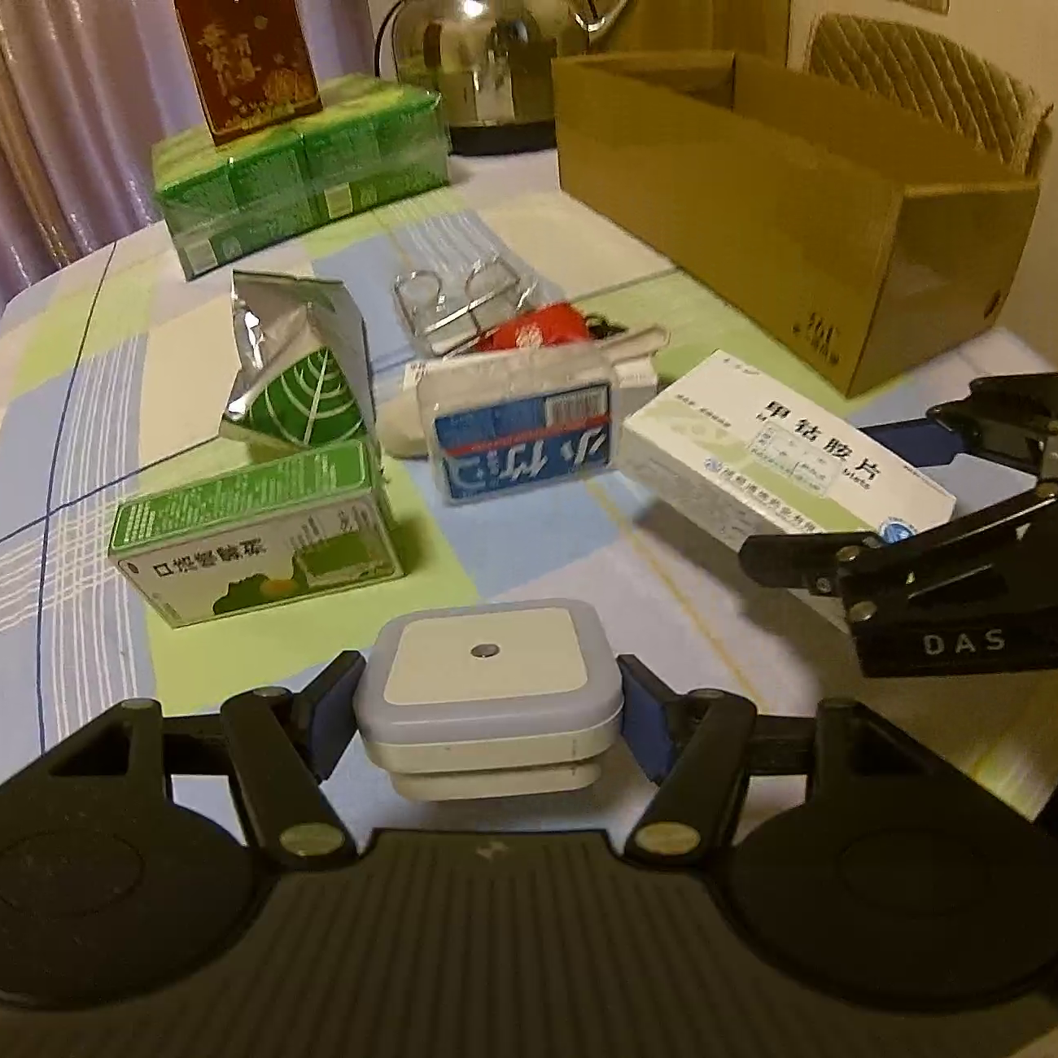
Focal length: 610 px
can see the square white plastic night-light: Y
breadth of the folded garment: no folded garment in view
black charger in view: N
